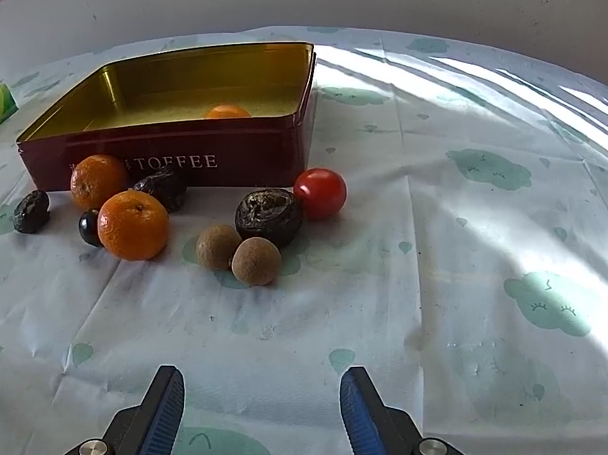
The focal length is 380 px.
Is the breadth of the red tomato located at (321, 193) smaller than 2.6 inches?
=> Yep.
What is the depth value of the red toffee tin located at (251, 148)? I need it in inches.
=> 9.0
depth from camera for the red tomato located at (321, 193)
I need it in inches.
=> 8.2
